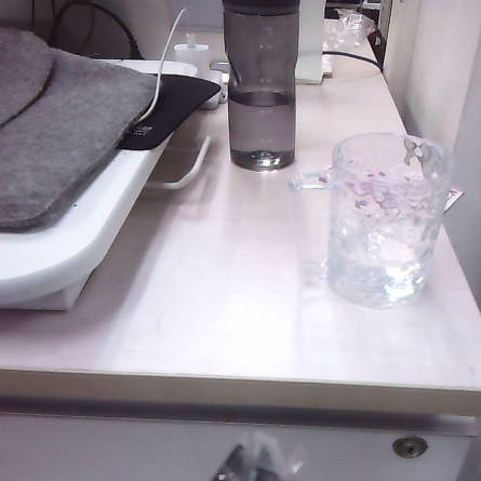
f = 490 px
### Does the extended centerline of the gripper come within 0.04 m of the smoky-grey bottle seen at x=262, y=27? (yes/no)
no

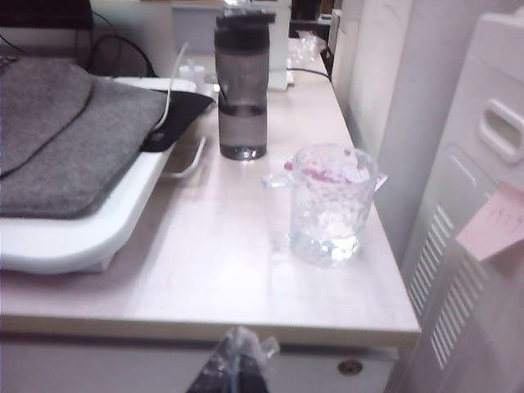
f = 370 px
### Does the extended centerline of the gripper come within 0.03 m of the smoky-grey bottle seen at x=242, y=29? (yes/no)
no

